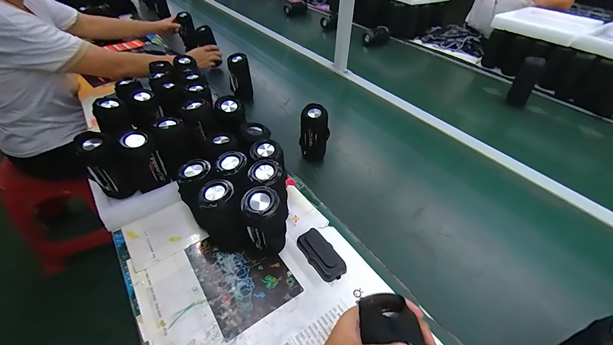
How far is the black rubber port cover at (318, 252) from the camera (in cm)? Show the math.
Edges: (303, 233), (340, 277)
Real size ≈ 11.0 cm
Size in pixels = √((340 - 303)² + (277 - 233)²) = 57 px
Focal length ≈ 290 px
Depth = focal length × real size / size in pixels = 290 × 11.0 / 57 = 56.0 cm
